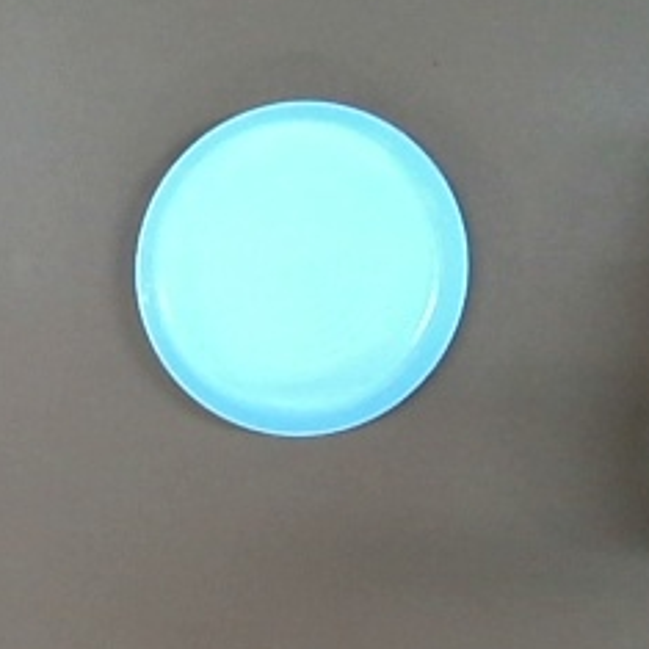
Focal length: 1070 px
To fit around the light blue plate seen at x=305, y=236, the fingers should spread 186 millimetres.
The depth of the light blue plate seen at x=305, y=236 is 608 millimetres.
